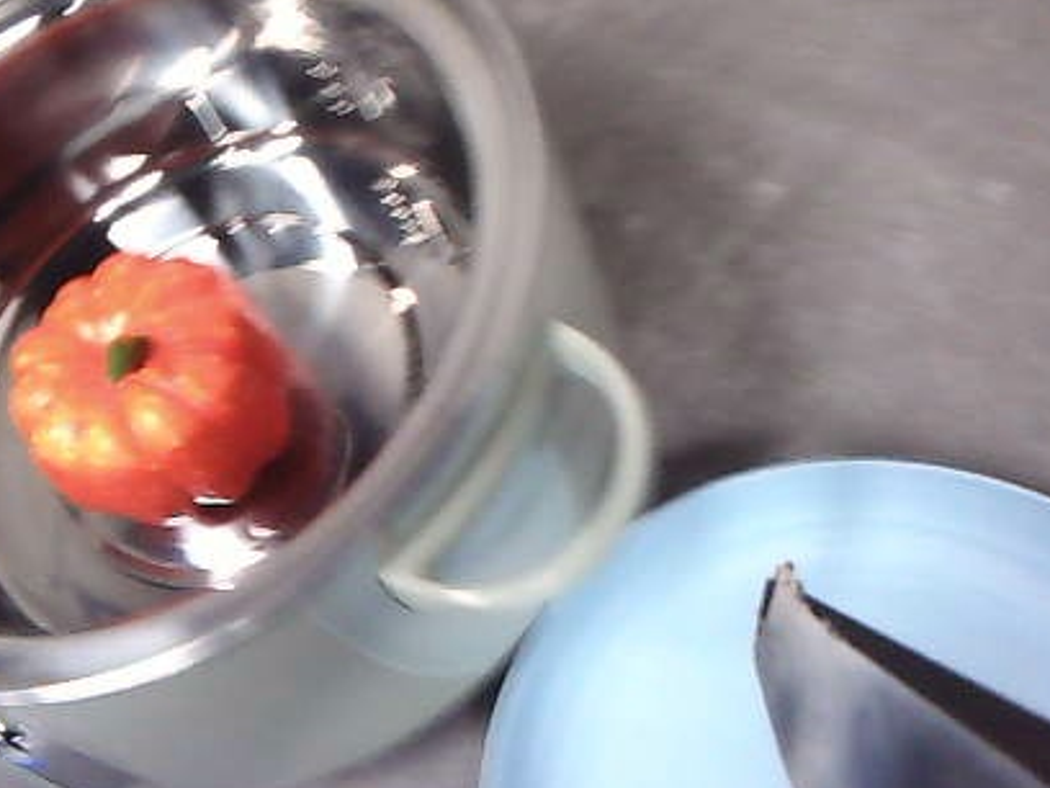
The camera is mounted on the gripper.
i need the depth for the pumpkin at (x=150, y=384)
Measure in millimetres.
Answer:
316 mm
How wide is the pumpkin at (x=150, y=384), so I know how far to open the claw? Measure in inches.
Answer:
2.9 in
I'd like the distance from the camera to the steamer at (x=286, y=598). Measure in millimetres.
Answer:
239 mm
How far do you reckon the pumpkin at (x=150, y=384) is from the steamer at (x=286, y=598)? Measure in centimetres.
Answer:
9.8 cm
